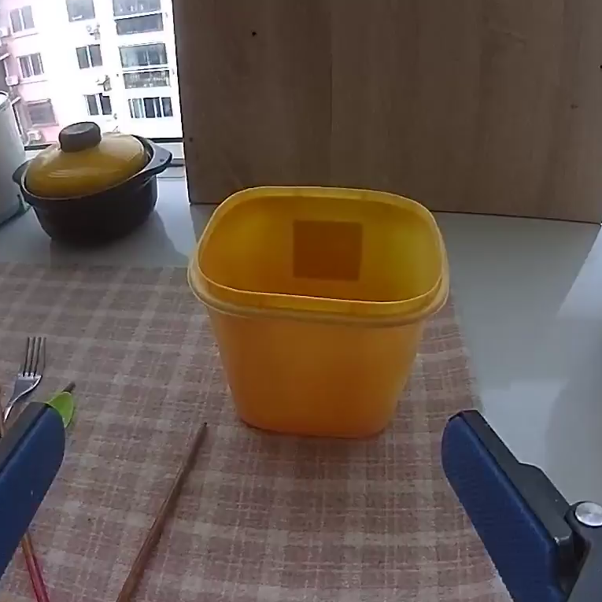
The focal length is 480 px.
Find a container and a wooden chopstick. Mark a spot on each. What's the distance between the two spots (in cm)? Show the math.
Container: at (338, 313), depth: about 23.6 cm
Wooden chopstick: at (172, 498), depth: about 30.0 cm
Difference across the image: about 16.5 cm
Depth difference = 30.0 - 23.6 = 6.4 cm
Straight-line distance = sqrt(difference across the image^2 + depth difference^2) = sqrt(16.5^2 + 6.4^2) = 17.7 cm
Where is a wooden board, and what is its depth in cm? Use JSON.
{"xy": [426, 32], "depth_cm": 45.3}
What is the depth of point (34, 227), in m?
0.588
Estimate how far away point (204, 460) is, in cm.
32.5
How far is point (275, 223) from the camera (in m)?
0.341
